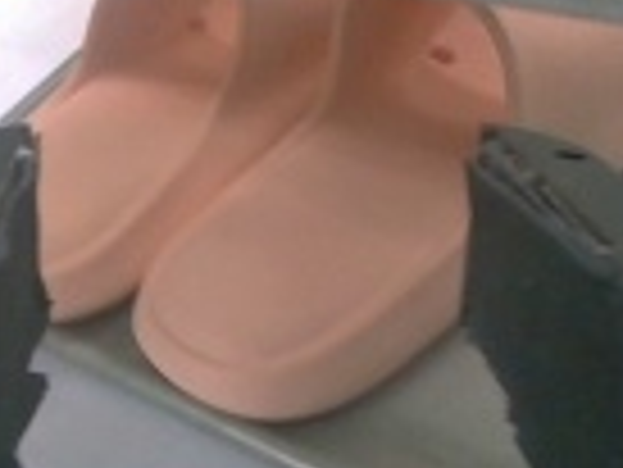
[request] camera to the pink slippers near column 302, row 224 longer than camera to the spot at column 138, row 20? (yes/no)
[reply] No.
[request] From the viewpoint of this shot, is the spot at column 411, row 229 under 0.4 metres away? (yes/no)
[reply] Yes.
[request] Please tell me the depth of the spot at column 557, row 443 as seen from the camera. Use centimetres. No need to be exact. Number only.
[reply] 9
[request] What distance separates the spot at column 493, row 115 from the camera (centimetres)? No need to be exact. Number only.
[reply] 37
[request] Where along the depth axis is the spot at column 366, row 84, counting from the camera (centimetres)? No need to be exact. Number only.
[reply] 37
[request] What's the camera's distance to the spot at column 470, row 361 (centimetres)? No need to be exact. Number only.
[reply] 32
